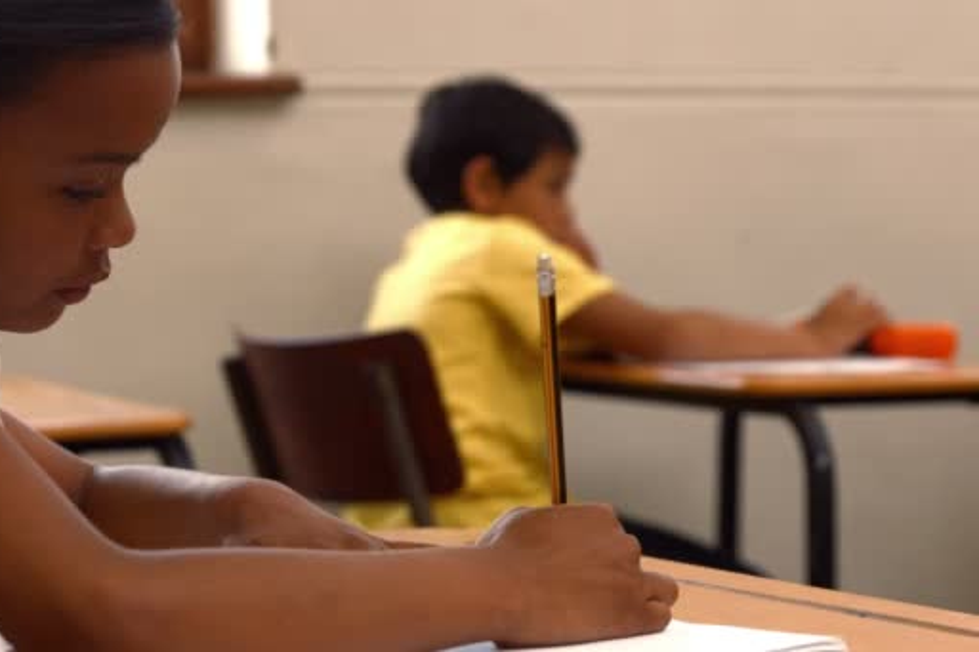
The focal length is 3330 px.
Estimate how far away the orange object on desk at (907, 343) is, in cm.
569.9
